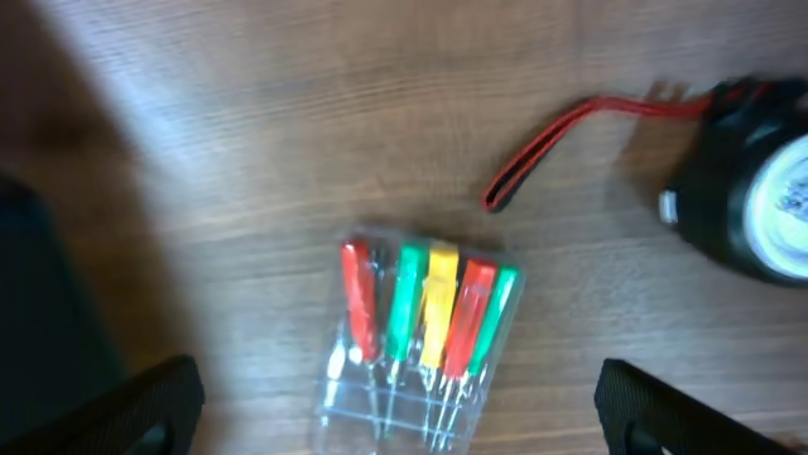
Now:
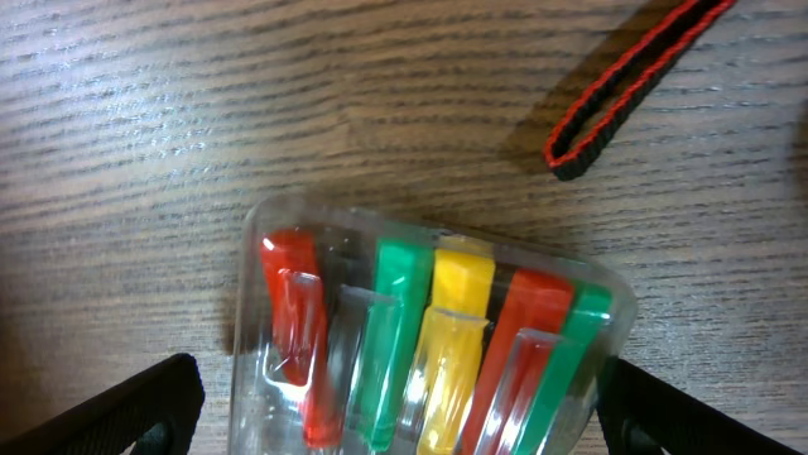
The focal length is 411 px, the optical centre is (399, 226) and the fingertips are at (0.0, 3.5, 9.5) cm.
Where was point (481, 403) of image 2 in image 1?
[454, 328]
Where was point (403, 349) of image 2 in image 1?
[414, 301]
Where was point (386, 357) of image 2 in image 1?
[406, 305]
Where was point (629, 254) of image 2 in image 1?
[529, 250]
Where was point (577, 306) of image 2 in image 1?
[500, 275]
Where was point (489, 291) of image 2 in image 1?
[456, 268]
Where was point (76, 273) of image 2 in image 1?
[228, 266]
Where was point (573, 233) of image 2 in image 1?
[500, 240]
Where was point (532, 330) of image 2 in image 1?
[478, 288]
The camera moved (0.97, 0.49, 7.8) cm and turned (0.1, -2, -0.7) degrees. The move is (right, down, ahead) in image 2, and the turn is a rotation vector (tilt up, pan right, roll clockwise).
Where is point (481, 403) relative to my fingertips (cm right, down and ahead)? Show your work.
Match in image 1: (454, 328)
Lens distortion: small
With the camera's turn undone = (454, 328) rotated by (-0.1, 2, 0.7) degrees = (467, 330)
Shift in y = 330 - 403 = -73 px
Pixels from centre = 330 - 226 = 104 px
Depth = (focal length · move down - pixels from centre · move ahead) / shift = (411 · 0.49 - 104 · 7.8) / (-73) = (201.39 - 811.2) / (-73) = -609.81 / (-73) = 8.4 cm
Right of the camera = (x - centre x) · depth / focal length = (481 - 399) · 8.4 / 411 = 1.7 cm
Down from the camera = (y - centre y) · depth / focal length = (403 - 226) · 8.4 / 411 = 3.6 cm
From the fingertips = (right, down, depth) - fingertips = (1.7, 3.6, 8.4) - (0.0, 3.5, 9.5) = (1.7, 0.1, -1.1) cm
Between the fingers? yes
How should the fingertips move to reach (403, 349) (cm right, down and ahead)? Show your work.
Match in image 1: (414, 301)
Lens distortion: small
With the camera's turn undone = (414, 301) rotated by (-0.1, 2, 0.7) degrees = (427, 302)
Shift in y = 302 - 349 = -47 px
Pixels from centre = 302 - 226 = 76 px
Depth = (focal length · move down - pixels from centre · move ahead) / shift = (411 · 0.49 - 76 · 7.8) / (-47) = (201.39 - 592.8) / (-47) = -391.41 / (-47) = 8.3 cm
Right of the camera = (x - centre x) · depth / focal length = (403 - 399) · 8.3 / 411 = 0.1 cm
Down from the camera = (y - centre y) · depth / focal length = (349 - 226) · 8.3 / 411 = 2.5 cm
From the fingertips = (right, down, depth) - fingertips = (0.1, 2.5, 8.3) - (0.0, 3.5, 9.5) = (0.1, -1.0, -1.2) cm
Between the fingers? maybe
